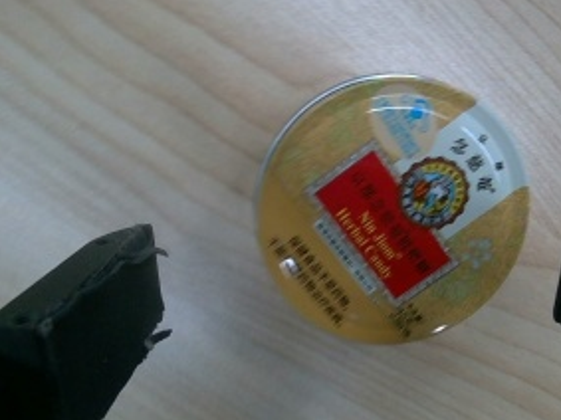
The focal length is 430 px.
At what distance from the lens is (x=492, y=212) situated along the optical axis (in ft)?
0.340

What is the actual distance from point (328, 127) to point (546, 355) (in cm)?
11.5

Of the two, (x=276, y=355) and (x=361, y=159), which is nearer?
(x=361, y=159)

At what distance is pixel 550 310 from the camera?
136 millimetres

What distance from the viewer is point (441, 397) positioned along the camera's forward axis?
145 mm

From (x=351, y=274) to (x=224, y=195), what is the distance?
0.044 meters

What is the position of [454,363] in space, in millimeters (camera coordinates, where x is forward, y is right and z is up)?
(141, 60, -53)

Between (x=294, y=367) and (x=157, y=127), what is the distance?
0.086m

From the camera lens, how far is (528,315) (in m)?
0.136

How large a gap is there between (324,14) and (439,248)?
69 millimetres

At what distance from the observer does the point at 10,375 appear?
0.062 m

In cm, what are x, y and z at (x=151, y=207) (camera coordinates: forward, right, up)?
(12.9, -3.7, 0.1)

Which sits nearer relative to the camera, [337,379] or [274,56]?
[274,56]

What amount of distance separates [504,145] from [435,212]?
0.076 ft

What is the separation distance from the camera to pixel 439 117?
0.098 m

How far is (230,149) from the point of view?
124mm

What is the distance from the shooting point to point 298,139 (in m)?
0.100

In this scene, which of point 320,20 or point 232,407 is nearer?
point 320,20

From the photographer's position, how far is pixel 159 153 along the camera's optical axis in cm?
12.5

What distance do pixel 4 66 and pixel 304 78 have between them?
78mm

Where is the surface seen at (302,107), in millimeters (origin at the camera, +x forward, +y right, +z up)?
(121, 6, 28)
